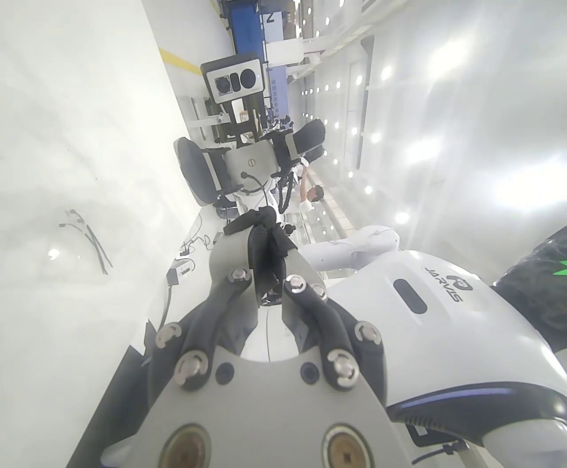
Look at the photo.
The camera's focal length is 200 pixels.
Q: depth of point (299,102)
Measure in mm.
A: approx. 6450 millimetres
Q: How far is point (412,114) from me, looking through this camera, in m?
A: approx. 3.690 metres
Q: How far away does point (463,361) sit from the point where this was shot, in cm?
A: approx. 26.6 centimetres
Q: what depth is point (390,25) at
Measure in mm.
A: approx. 3814 millimetres
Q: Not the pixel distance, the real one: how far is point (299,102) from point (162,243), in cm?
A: approx. 745.0 centimetres
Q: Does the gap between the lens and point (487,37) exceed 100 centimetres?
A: yes
